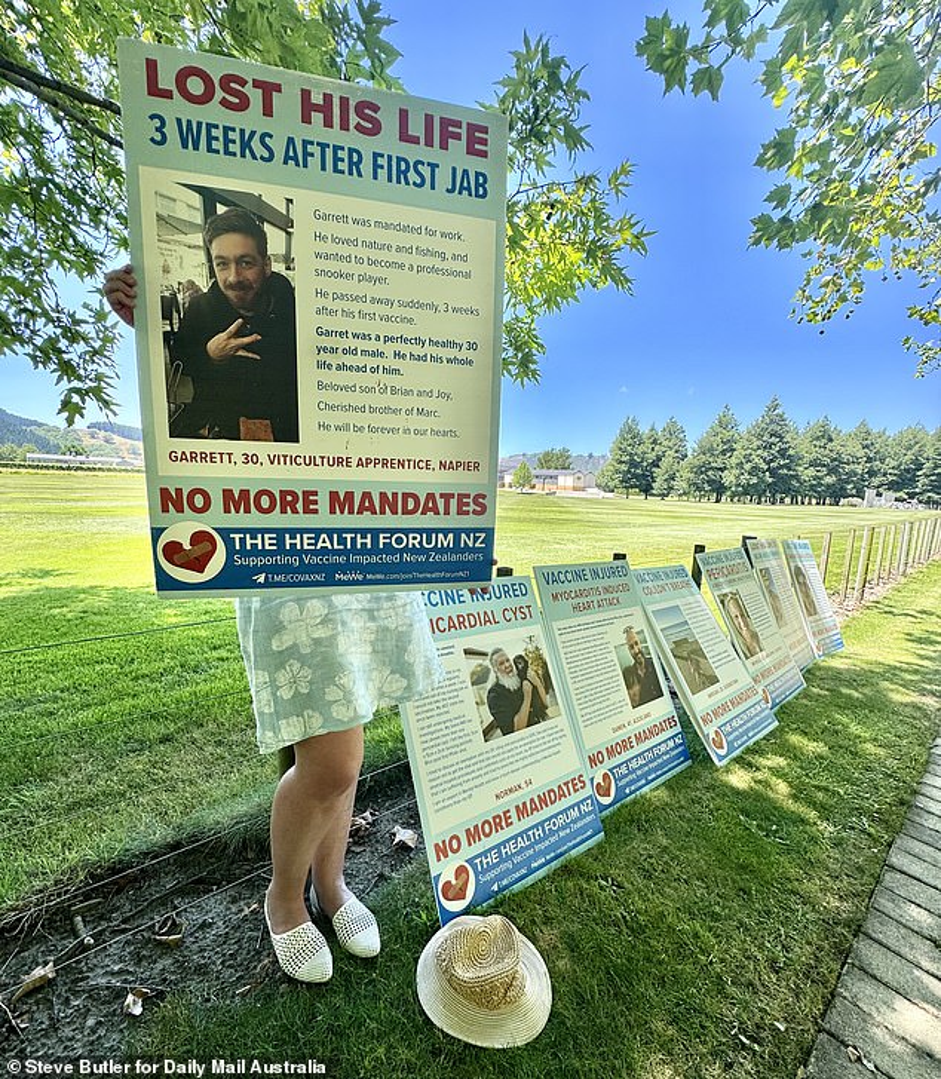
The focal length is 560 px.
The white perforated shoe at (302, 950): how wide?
about 10.2 cm

